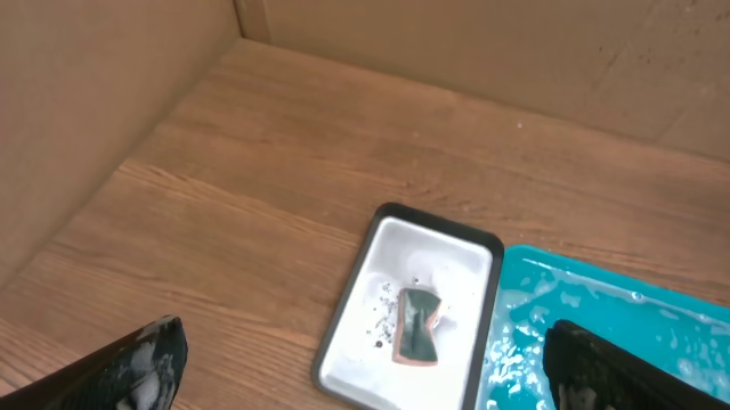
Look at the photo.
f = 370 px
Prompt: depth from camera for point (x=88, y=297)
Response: Looks like 501 millimeters.

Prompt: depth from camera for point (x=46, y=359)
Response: Looks like 459 millimeters.

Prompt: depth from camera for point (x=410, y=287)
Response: Looks like 510 millimeters.

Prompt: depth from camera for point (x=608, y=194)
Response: Looks like 611 millimeters.

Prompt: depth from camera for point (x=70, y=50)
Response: Looks like 506 millimeters.

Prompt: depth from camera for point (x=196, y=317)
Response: Looks like 491 millimeters.

